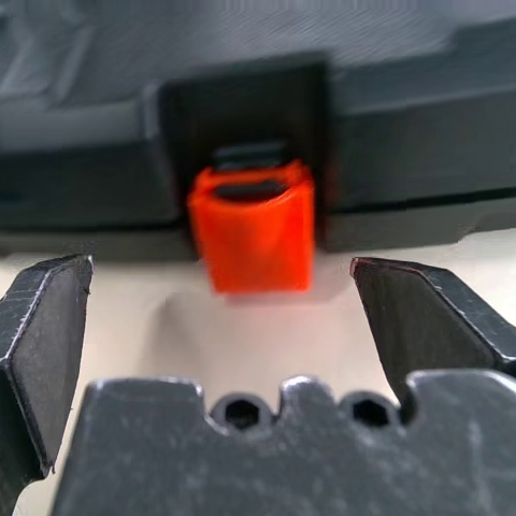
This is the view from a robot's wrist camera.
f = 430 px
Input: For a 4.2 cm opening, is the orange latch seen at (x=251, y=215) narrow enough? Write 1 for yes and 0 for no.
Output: 1
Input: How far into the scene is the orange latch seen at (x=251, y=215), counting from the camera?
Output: 9.6 cm or so.
